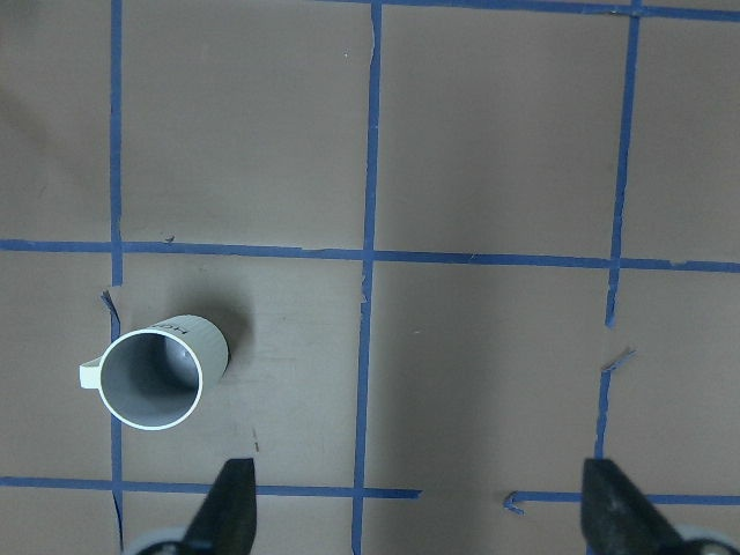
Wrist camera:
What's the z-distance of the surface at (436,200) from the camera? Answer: Around 51.5cm.
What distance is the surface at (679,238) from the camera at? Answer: Around 52.1cm.
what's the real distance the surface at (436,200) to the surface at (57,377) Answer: Around 41.1cm.
